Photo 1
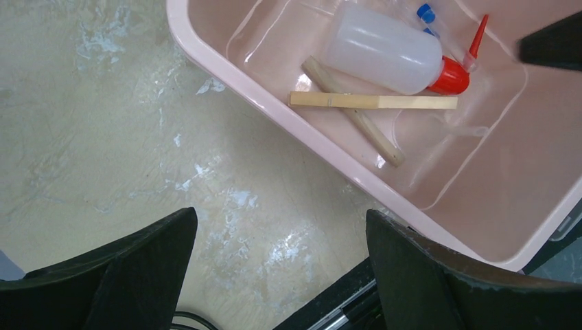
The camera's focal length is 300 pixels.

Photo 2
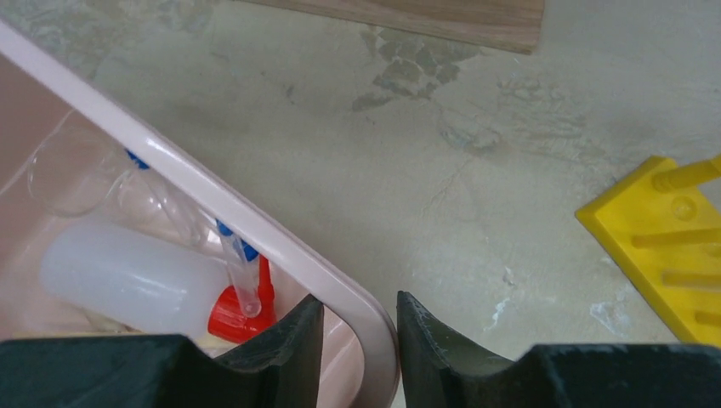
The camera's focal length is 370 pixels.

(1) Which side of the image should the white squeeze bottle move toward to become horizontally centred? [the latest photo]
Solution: Right.
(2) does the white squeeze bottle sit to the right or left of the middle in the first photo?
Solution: Right.
